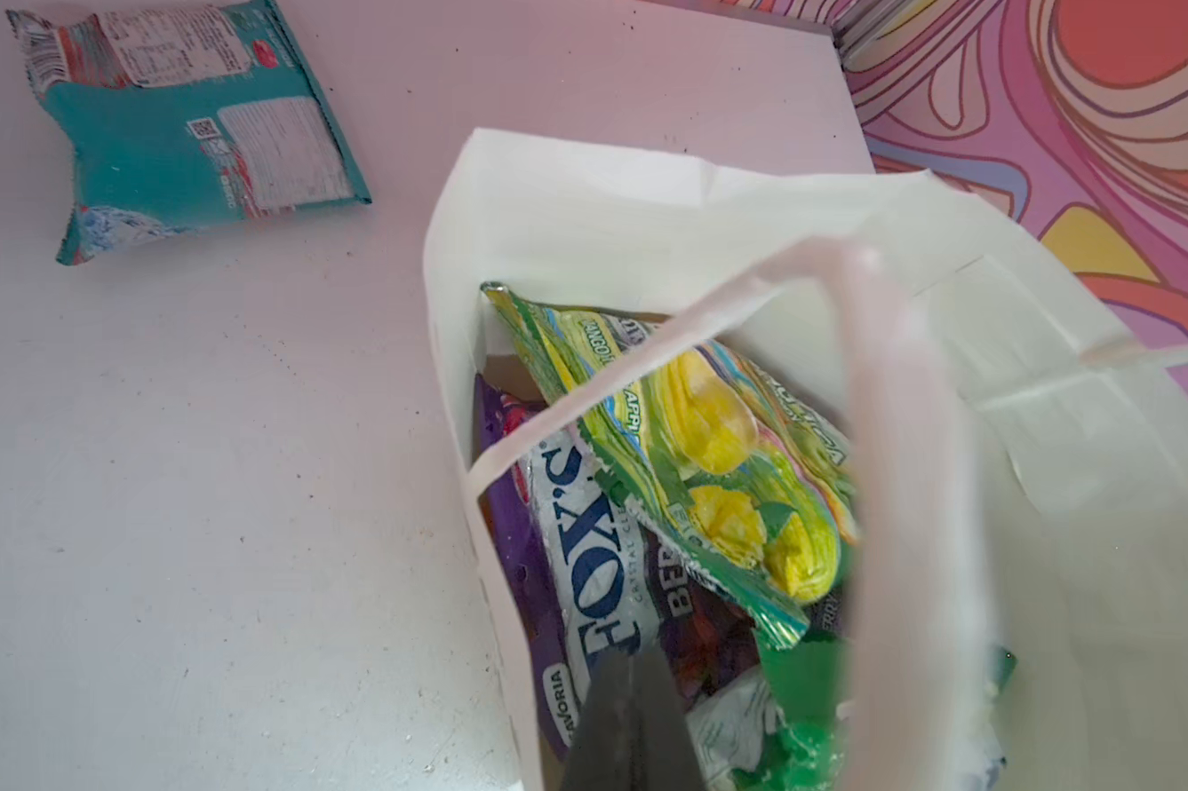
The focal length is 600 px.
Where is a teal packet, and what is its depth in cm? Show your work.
Location: (184, 96)
Edges: (168, 7), (213, 224)
Size in pixels = √((213 − 168)² + (224 − 7)²) = 222 px
Real size ≈ 12.2 cm
Depth = focal length × real size / size in pixels = 600 × 12.2 / 222 = 33.0 cm
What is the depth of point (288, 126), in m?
0.340
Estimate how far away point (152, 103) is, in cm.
30.5
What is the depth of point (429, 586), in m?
0.342
